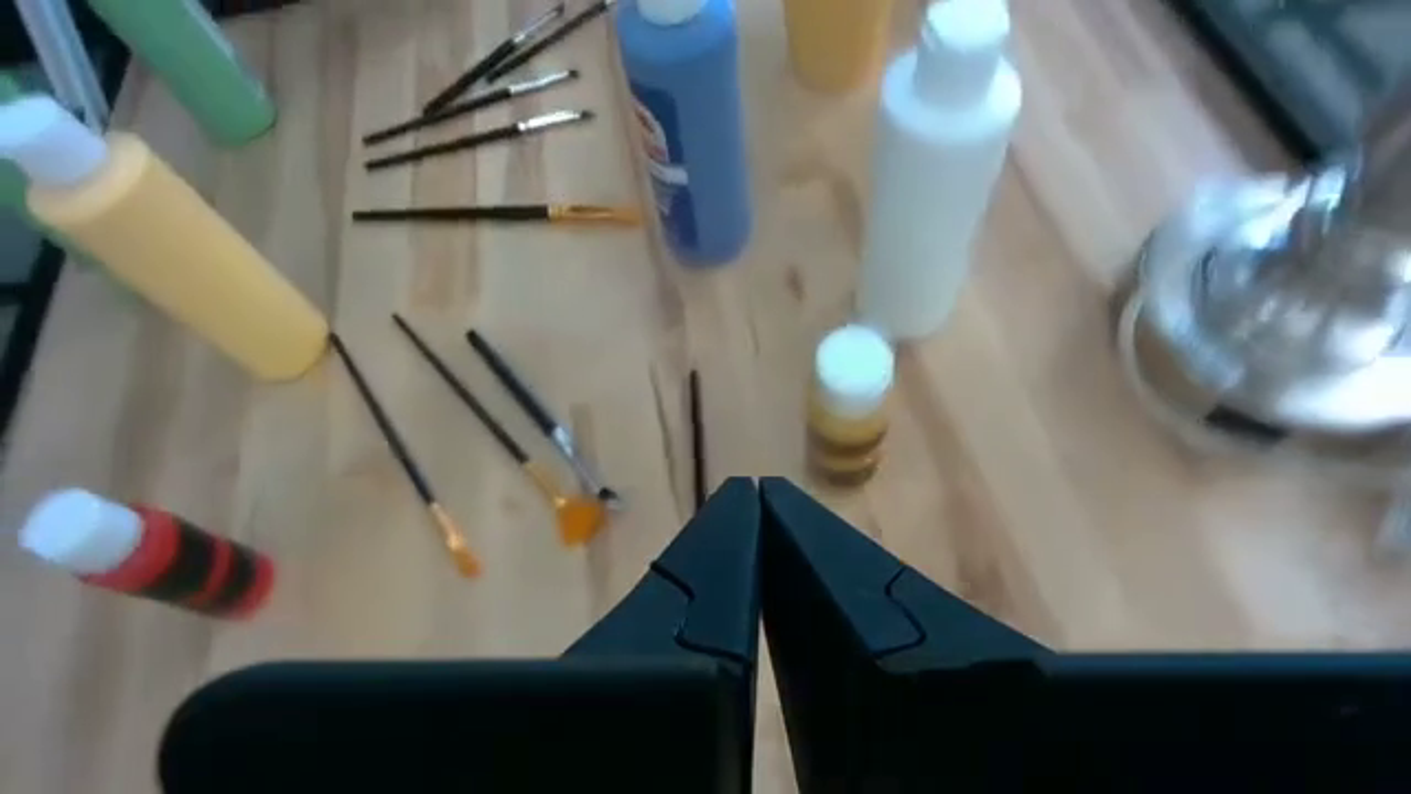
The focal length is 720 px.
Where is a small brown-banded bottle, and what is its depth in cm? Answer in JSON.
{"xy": [854, 362], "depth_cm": 24.7}
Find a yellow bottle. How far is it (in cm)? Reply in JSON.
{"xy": [111, 197], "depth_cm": 27.9}
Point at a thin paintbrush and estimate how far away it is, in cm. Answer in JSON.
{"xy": [453, 537], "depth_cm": 34.0}
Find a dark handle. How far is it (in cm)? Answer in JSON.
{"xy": [497, 365], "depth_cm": 37.8}
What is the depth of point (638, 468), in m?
0.35
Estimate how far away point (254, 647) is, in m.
0.33
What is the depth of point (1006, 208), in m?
0.39
